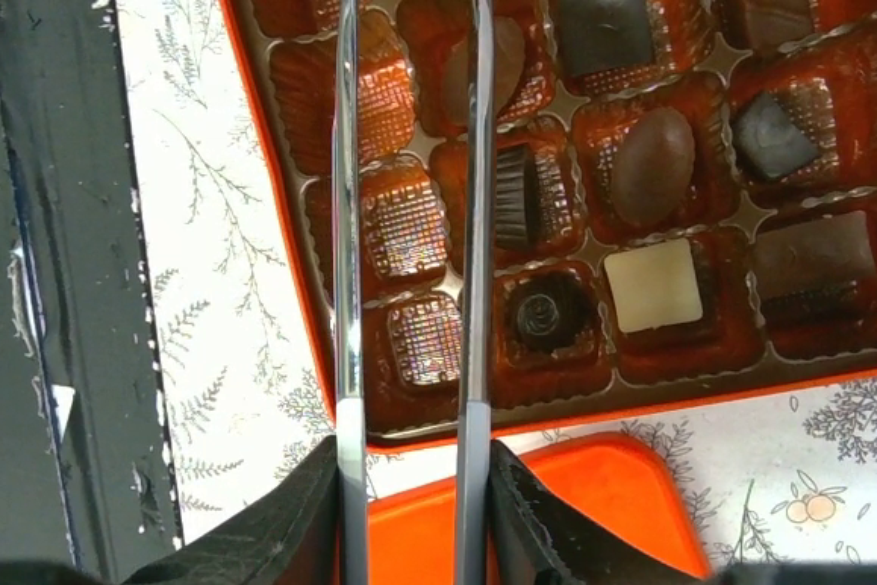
How long would a straight line from the orange compartment box at (x=847, y=64) to the chocolate at (x=655, y=158) be? (in millimeters) Format: JSON
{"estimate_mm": 55}
how wide would u say the chocolate at (x=655, y=158) is
(in millimeters) Format: JSON
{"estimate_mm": 24}
How long is the chocolate at (x=655, y=158) from one end to the other? (in millimeters) Format: JSON
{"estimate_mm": 37}
depth from camera for the orange compartment box at (x=847, y=64)
(in millimeters) Format: JSON
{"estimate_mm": 182}
